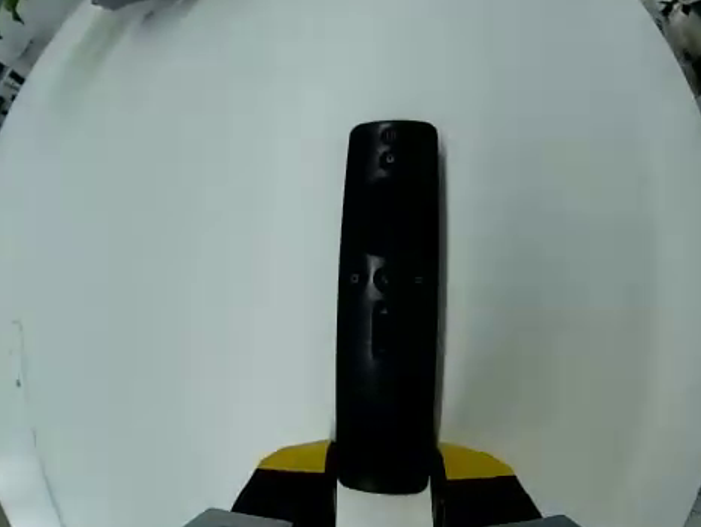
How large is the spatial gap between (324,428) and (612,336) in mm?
137

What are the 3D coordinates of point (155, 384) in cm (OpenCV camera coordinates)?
(-10.7, 6.1, 13.8)

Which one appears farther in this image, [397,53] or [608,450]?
[397,53]

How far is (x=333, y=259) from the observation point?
0.430 ft

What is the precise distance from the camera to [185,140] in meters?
0.16

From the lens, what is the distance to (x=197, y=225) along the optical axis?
0.477 feet

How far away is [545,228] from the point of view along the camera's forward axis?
0.12m

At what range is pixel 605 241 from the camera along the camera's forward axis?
0.11 metres

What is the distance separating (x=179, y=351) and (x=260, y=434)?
5.7cm

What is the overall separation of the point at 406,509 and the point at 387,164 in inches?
5.87

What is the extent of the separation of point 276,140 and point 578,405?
18.8cm

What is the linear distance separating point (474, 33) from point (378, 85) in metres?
0.07

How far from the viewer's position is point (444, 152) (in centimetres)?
13.0

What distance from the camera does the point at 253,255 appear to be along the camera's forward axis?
0.451 feet

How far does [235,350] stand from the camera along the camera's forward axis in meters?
0.13

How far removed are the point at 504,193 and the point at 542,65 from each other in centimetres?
9.2

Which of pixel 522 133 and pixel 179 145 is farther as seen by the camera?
pixel 179 145

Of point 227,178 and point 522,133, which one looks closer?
point 522,133

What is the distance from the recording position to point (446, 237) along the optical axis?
0.12m

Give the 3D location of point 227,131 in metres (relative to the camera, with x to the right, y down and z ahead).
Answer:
(-0.067, -0.070, 0.151)

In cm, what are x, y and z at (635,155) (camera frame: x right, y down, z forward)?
(15.1, -6.4, 11.4)
